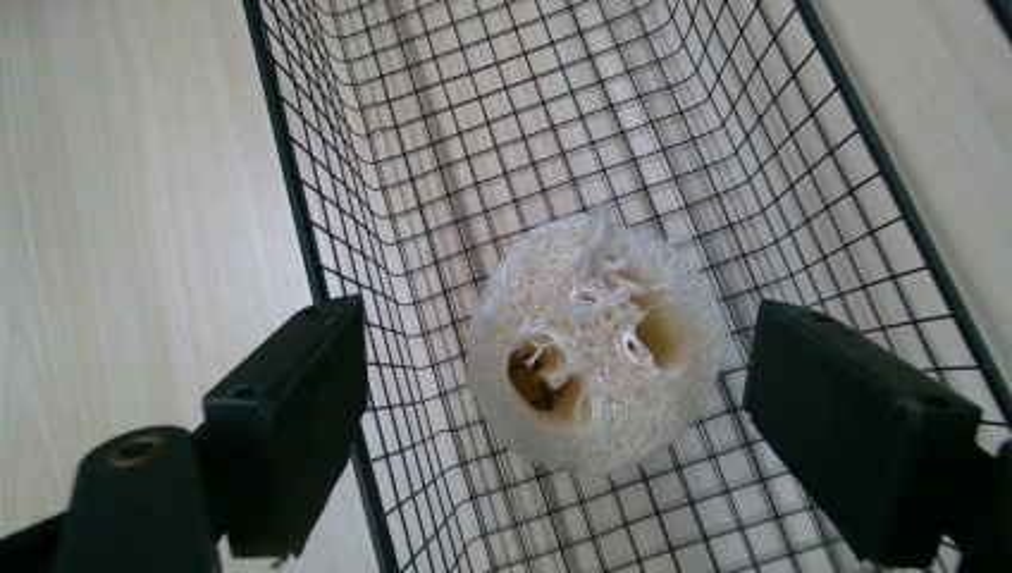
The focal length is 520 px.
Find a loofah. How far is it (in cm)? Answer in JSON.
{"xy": [597, 340], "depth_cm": 12.2}
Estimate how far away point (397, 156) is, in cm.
22.4
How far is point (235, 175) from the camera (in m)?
0.233
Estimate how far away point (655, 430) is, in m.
0.123
